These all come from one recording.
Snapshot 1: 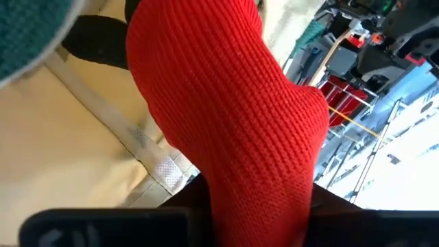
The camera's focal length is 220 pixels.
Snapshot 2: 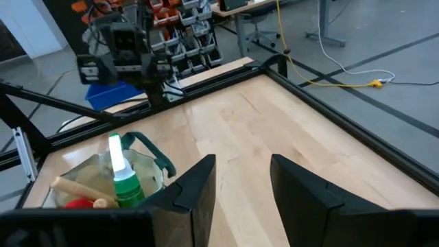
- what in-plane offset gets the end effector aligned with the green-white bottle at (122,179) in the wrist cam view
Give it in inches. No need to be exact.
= left: 5 and down: 4
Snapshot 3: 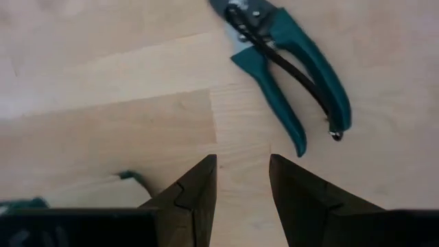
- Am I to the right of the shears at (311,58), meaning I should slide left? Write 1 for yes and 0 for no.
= 0
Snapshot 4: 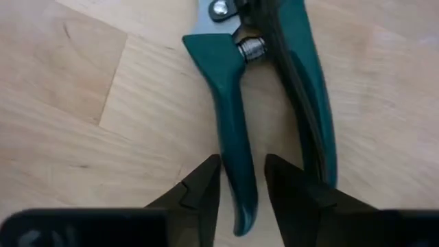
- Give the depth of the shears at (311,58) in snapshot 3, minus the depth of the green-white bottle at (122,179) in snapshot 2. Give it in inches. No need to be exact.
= -5
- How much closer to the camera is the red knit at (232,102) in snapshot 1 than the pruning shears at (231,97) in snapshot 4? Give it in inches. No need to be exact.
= 1
